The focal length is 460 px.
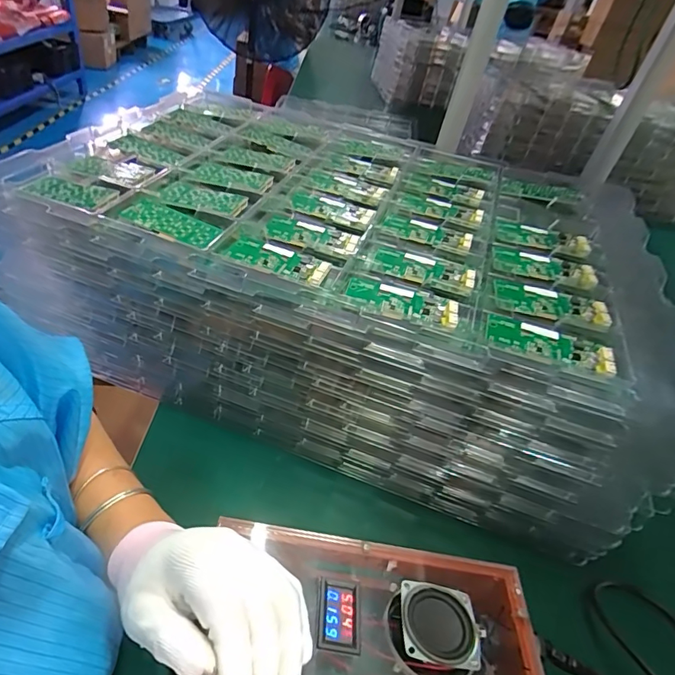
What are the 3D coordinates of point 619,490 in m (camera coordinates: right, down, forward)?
(0.221, 0.124, 0.386)

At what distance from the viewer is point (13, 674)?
0.565 feet

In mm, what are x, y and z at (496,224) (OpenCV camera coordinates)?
(174, -125, 559)

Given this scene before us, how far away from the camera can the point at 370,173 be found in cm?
61.6

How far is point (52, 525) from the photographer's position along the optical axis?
0.208 metres

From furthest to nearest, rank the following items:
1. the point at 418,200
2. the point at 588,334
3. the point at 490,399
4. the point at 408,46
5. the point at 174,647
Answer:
the point at 408,46, the point at 418,200, the point at 588,334, the point at 490,399, the point at 174,647

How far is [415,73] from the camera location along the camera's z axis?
1.706 metres

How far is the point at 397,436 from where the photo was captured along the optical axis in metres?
0.433

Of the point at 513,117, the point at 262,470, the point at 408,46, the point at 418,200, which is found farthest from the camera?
the point at 408,46

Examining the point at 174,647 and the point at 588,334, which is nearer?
the point at 174,647

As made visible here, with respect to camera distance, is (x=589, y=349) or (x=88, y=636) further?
(x=589, y=349)

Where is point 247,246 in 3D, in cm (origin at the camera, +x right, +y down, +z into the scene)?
(-8.8, -8.6, 43.9)

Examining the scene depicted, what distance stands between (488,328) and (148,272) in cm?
30.3

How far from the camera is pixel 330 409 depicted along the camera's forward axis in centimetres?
43.9

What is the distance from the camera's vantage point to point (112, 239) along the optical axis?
410mm

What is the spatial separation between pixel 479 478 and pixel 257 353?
236 millimetres

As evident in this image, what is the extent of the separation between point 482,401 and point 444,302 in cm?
9.1

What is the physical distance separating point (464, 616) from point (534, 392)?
0.170 meters

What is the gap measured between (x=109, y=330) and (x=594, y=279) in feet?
1.594

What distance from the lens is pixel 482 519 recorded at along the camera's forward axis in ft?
1.509

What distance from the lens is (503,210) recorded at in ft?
1.940

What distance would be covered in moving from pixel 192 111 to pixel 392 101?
124.7cm

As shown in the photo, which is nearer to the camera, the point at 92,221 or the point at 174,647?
the point at 174,647
